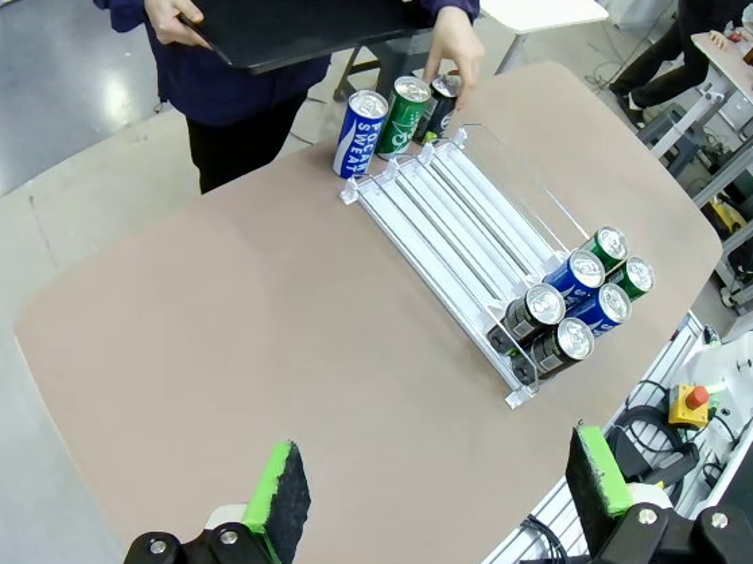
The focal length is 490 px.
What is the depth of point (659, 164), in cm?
96.1
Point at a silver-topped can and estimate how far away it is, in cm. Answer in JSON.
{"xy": [536, 311], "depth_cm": 54.0}
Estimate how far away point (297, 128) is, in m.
1.838
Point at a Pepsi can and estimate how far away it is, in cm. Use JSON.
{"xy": [578, 277], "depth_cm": 55.5}
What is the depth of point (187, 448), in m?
0.494
